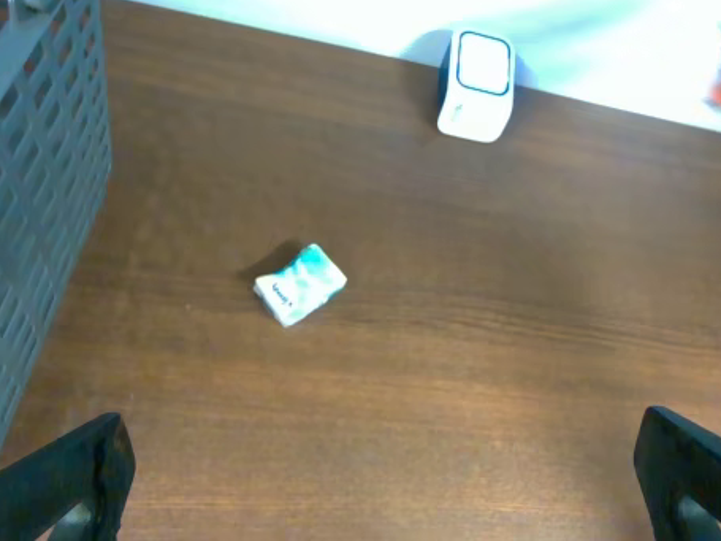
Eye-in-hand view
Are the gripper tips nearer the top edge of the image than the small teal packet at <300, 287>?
no
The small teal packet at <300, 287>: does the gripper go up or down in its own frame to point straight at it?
down
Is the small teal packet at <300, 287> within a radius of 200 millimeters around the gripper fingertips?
no
